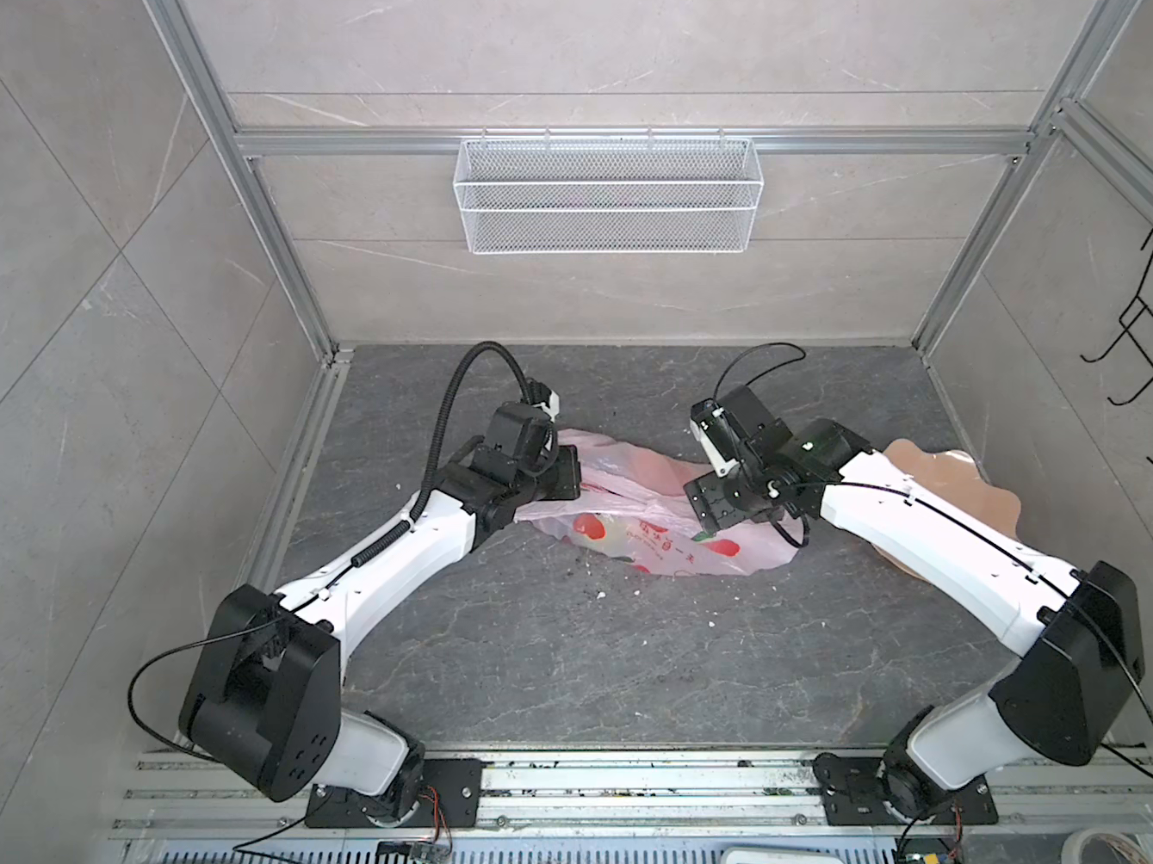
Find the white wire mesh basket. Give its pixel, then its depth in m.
(650, 179), 0.938 m
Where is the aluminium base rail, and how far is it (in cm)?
(529, 799), 75.8 cm
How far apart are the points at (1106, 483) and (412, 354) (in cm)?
113.0
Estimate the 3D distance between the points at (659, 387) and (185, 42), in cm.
86.1
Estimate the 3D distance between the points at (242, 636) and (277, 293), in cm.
81.5
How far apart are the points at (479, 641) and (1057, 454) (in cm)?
89.6
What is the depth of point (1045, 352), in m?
0.975
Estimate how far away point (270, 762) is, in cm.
41.9
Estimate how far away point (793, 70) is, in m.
0.875
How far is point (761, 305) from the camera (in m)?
1.200
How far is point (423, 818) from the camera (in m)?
0.727
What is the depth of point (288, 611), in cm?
44.8
